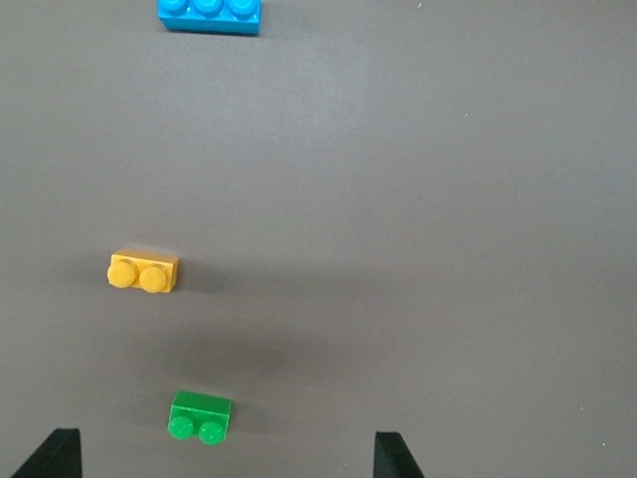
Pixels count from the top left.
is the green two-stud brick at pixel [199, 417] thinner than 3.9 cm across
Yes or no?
No

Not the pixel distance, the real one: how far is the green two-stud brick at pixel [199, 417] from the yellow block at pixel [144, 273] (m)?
Approximately 0.166 m

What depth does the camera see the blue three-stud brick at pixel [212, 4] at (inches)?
Approximately 17.3 in

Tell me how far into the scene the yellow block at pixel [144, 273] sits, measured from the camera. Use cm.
Approximately 48.6 cm

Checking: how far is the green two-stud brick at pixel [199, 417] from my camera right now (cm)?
Approximately 52.6 cm

